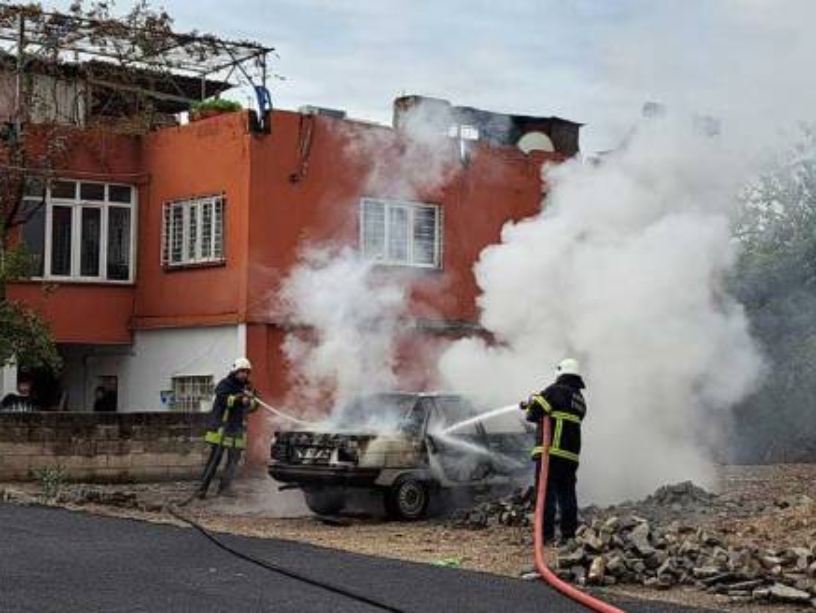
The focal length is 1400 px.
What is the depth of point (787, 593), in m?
10.77
